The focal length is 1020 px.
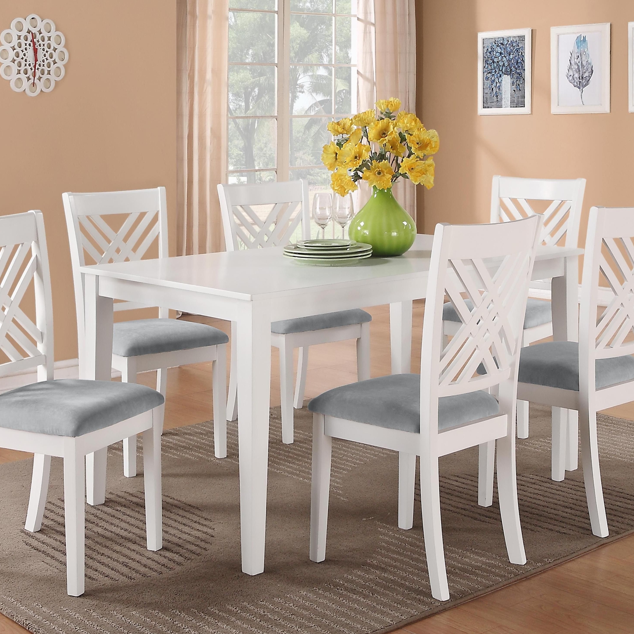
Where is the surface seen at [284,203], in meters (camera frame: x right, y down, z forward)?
(-0.13, -0.47, 4.19)

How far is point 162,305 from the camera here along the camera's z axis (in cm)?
287

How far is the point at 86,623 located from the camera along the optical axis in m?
2.40

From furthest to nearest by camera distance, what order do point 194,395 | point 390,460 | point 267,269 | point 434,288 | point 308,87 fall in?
point 308,87 > point 194,395 > point 390,460 > point 267,269 > point 434,288

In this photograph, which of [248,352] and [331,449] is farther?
[331,449]

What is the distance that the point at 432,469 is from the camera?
2.50 metres

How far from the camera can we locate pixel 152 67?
16.1 feet

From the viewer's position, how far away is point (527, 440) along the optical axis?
3.90 m

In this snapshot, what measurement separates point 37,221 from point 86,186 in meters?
1.96

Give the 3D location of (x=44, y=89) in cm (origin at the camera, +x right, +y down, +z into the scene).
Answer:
(-122, -102, 456)

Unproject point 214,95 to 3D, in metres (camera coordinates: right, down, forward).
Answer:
(-0.64, -1.39, 6.36)

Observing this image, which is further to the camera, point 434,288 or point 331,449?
point 331,449

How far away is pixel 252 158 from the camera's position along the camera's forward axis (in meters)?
6.82

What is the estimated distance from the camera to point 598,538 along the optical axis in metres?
2.93

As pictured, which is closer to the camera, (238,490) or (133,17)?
(238,490)

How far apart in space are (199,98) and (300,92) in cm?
96

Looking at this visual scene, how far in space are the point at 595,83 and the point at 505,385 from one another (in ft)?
14.4

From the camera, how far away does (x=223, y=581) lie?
2.64 metres

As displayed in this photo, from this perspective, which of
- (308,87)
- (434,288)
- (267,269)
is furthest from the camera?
(308,87)

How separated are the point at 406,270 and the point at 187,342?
860 mm

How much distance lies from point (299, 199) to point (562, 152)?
317 cm

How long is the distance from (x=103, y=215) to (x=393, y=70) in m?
3.20

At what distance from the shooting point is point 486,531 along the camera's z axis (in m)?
2.99
